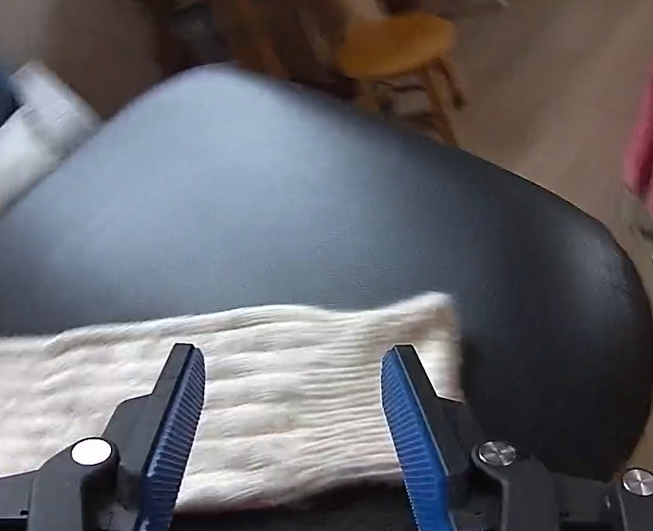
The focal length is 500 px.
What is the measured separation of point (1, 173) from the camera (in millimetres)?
675

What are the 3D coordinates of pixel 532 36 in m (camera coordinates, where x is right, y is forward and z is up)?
(0.523, 1.069, 0.550)

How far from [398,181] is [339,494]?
6.79 inches

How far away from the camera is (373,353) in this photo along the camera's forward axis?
0.744 feet

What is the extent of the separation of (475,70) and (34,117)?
0.937 m

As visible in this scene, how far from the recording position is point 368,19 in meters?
0.960

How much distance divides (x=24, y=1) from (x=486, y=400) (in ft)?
4.185

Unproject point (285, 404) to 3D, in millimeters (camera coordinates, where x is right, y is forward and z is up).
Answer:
(-18, 226, -65)

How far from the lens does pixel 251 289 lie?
274mm

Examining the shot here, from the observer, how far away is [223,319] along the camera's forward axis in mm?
265

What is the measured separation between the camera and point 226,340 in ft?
0.841

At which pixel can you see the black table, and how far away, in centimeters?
(289, 207), 30.0 centimeters

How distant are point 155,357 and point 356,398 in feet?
0.387

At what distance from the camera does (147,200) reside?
0.354 metres

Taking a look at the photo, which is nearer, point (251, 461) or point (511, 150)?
point (251, 461)

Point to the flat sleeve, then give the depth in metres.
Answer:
[256, 384], 0.237 metres

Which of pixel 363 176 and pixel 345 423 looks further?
pixel 363 176

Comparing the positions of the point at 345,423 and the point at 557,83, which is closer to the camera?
the point at 345,423

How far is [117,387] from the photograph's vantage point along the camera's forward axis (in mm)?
262
